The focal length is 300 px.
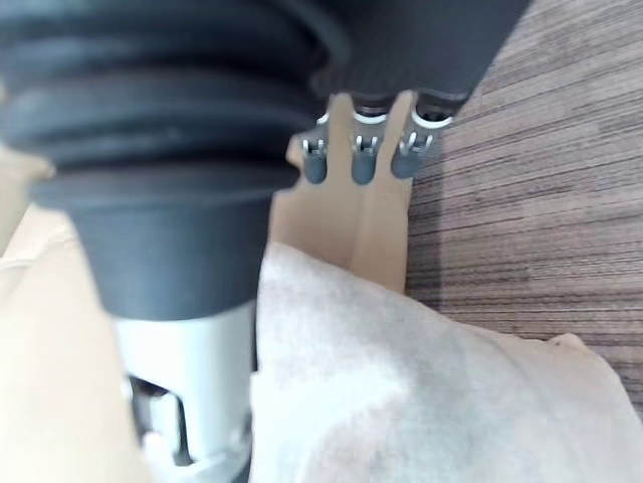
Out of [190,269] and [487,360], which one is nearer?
[190,269]

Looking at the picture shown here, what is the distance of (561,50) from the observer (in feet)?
1.61

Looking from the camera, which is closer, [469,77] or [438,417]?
[469,77]

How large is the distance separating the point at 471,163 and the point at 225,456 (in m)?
0.55

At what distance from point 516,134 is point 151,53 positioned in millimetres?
574

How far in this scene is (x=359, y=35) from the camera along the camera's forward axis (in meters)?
0.06

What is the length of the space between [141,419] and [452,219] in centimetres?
49.2

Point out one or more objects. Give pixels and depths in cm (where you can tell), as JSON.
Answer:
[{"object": "sofa", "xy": [342, 220]}, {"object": "cushion", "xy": [432, 404], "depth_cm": 12.3}]

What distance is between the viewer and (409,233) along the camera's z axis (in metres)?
0.51

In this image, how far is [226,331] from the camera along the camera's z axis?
0.221ft

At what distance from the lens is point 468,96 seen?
0.282ft

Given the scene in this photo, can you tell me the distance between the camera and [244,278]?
6.7cm

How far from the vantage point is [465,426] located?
0.401 feet

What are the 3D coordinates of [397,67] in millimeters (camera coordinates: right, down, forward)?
(21, -46, 75)

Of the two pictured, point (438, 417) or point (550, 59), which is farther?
point (550, 59)

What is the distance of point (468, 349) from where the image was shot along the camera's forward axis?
0.15m

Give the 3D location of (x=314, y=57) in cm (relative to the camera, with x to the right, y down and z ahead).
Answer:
(0.0, -3.9, 6.0)

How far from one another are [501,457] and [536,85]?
23.29 inches
